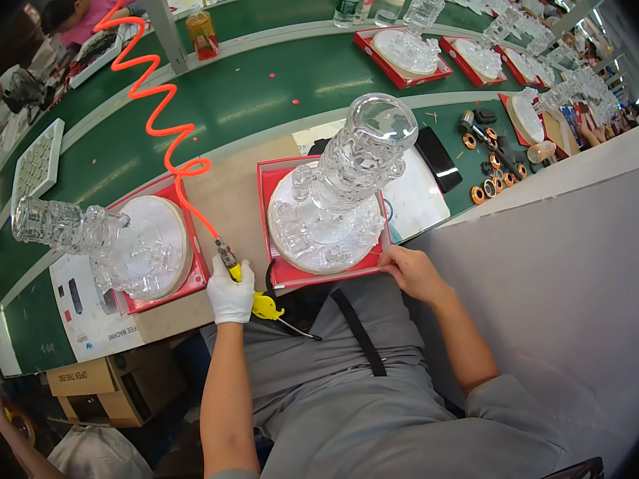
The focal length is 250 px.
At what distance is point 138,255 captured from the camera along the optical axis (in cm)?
38.5

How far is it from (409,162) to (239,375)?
548mm

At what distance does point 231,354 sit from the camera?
1.117 ft

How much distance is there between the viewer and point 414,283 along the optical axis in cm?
37.9

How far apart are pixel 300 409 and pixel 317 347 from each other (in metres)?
0.147

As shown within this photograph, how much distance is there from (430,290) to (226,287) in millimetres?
345

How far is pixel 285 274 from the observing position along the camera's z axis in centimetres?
47.1

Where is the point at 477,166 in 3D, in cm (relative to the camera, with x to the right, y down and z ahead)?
(44.4, -20.4, 56.5)

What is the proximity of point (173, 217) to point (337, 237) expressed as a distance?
313mm

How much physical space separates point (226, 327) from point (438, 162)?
585 millimetres

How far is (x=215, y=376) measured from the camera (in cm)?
30.6

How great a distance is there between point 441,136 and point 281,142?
16.45 inches

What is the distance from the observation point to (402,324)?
46.8 cm

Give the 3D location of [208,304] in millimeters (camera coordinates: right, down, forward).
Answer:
(-223, 132, 448)

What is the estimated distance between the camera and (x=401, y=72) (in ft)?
1.778

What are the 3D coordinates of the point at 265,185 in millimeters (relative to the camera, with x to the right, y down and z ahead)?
(-106, -105, 468)

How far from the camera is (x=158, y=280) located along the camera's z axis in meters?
0.392

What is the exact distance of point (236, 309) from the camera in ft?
1.313
